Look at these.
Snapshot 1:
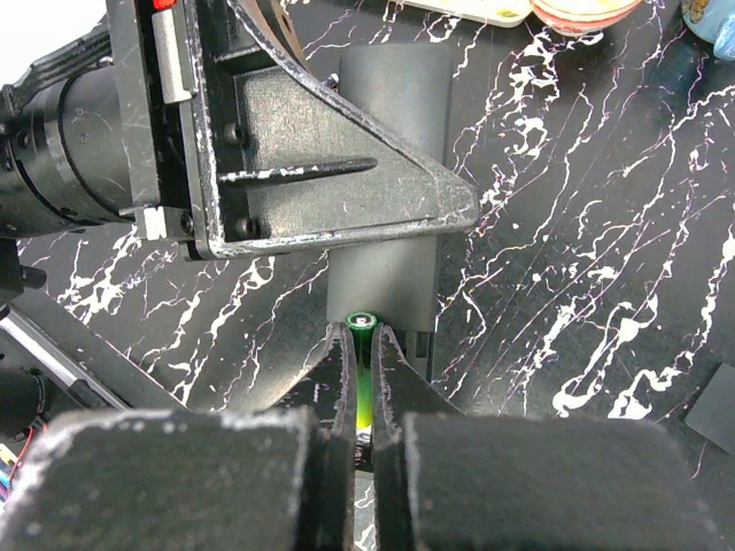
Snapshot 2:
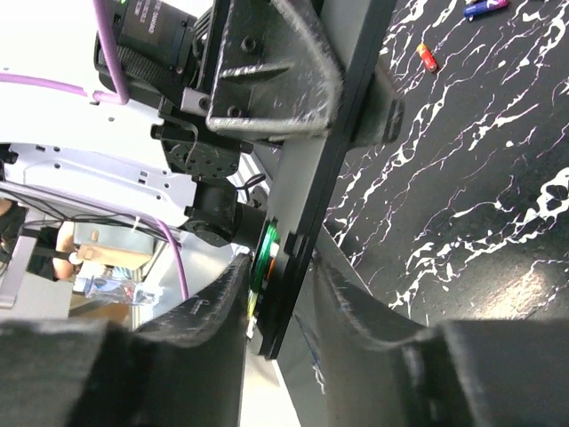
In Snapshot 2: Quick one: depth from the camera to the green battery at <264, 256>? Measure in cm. About 13.7 cm.
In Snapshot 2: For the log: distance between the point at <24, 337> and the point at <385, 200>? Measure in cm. roughly 39.3 cm
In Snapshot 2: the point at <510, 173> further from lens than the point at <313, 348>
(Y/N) N
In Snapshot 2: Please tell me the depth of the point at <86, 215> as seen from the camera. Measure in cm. 72.9 cm or so.
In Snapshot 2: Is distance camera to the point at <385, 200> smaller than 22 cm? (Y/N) N
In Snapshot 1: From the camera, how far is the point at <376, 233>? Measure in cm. That's 14.0 cm.
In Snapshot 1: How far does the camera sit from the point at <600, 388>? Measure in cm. Somewhere near 34.4 cm.
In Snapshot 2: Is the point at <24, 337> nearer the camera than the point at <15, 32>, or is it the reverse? The point at <24, 337> is closer to the camera.
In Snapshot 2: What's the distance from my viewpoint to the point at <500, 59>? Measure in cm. 34.0 cm.
